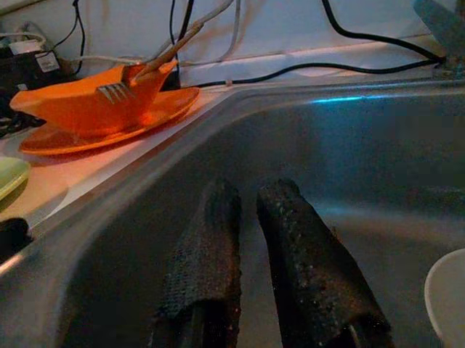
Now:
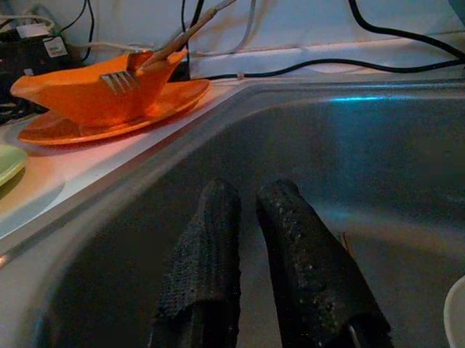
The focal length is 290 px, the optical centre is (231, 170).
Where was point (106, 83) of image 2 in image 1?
[103, 95]
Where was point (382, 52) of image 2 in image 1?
[360, 55]
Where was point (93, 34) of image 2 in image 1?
[84, 48]
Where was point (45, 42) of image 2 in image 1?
[38, 58]
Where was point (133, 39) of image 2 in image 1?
[124, 51]
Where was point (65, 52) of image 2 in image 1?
[57, 66]
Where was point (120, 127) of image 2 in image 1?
[116, 136]
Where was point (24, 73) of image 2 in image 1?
[18, 88]
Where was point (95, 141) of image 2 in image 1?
[93, 149]
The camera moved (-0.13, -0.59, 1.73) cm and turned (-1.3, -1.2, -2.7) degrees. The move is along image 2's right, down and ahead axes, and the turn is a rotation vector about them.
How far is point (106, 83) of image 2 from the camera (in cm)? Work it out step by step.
Same point in image 1: (103, 95)
Lens distortion: small
With the camera's turn undone = (103, 95) rotated by (1.3, 1.2, 2.7) degrees = (113, 83)
Shift in x = 113 - 106 = 7 px, too small to triangulate
Depth by eye: about 26.7 cm
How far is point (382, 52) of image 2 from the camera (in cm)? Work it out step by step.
Same point in image 1: (360, 55)
Lens distortion: small
With the camera's turn undone = (360, 55) rotated by (1.3, 1.2, 2.7) degrees = (374, 53)
Shift in x = 374 - 382 = -8 px, too small to triangulate
Depth by eye: about 35.6 cm
